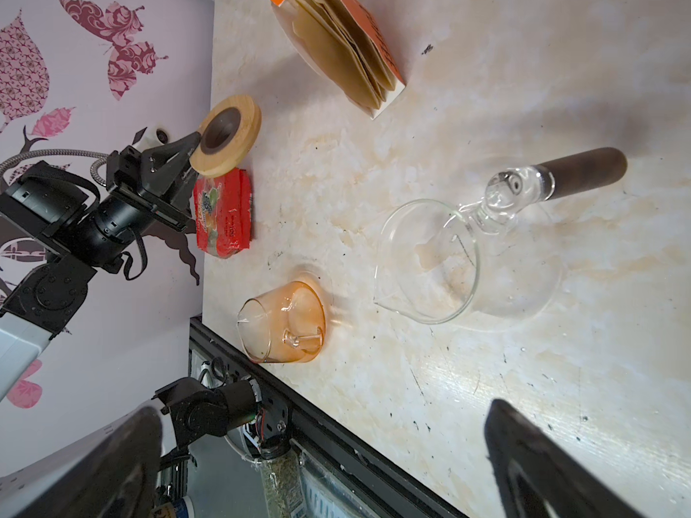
How far away from the viewer does the spot at pixel (x=192, y=380) sit? Reply in plain English.
=> The z-distance from the camera to the spot at pixel (x=192, y=380) is 50.0 cm.
How far away from the viewer does the spot at pixel (x=486, y=65) sit? Reply in plain English.
=> The z-distance from the camera to the spot at pixel (x=486, y=65) is 28.8 cm.
How far away from the viewer does the spot at pixel (x=187, y=267) sit? Reply in plain English.
=> The z-distance from the camera to the spot at pixel (x=187, y=267) is 76.8 cm.
How far away from the viewer does the spot at pixel (x=15, y=68) sit? Reply in plain English.
=> The z-distance from the camera to the spot at pixel (x=15, y=68) is 50.0 cm.
How far away from the viewer does the spot at pixel (x=77, y=239) sit? Reply in plain English.
=> The z-distance from the camera to the spot at pixel (x=77, y=239) is 37.1 cm.
How far away from the viewer does the spot at pixel (x=651, y=21) sit? Reply in plain English.
=> The z-distance from the camera to the spot at pixel (x=651, y=21) is 21.8 cm.
